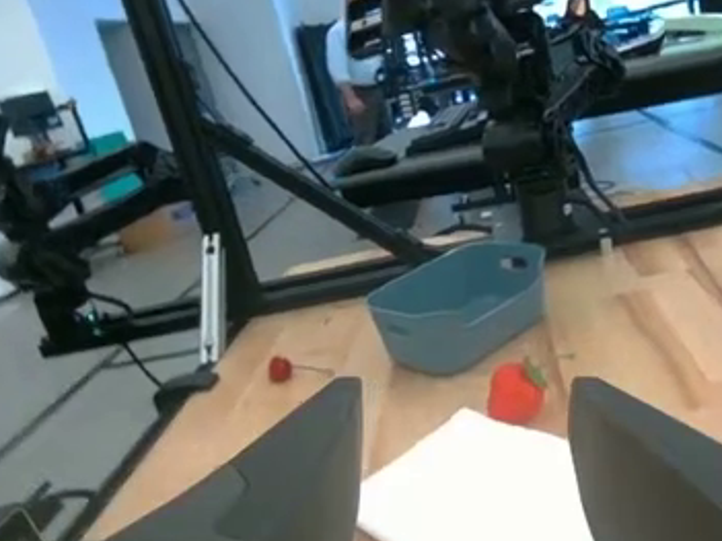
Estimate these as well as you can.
(1) Am I to the right of the small red fruit at <515, 400>, meaning I should slide left?
Solution: No
(2) Determine if the end effector, advanced 60 centimeters along its pointing direction, would still be short of the small red fruit at <515, 400>.
Solution: No
(3) Vertically, in the gripper's view, how far is the small red fruit at <515, 400> from the jaws' center line? In centimetres, please.
Solution: 17 down
